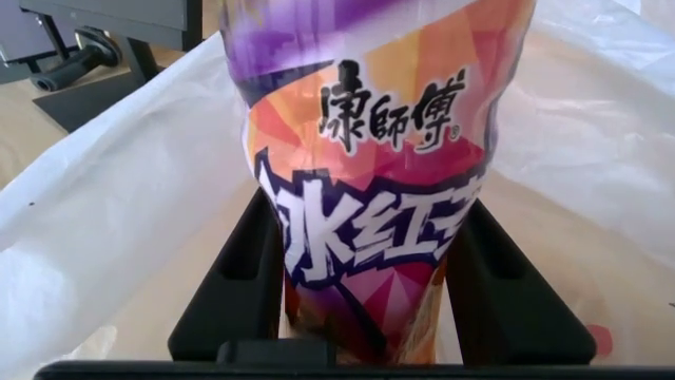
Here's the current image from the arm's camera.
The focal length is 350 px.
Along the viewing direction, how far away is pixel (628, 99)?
From the viewpoint of this photo, pixel (628, 99) is 10.2 cm away.
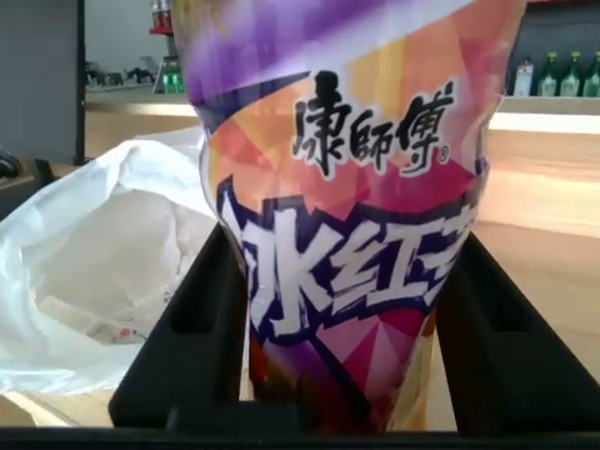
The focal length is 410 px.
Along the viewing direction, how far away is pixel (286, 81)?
From the viewpoint of this photo, pixel (286, 81) is 5.9 cm away.
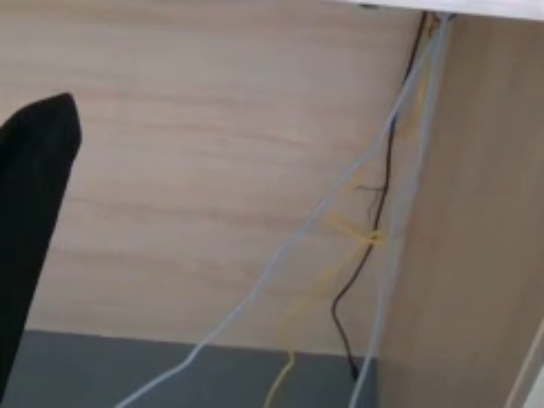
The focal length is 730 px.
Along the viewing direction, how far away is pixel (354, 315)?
From the viewpoint of this photo, pixel (354, 315) is 113.6 cm away.
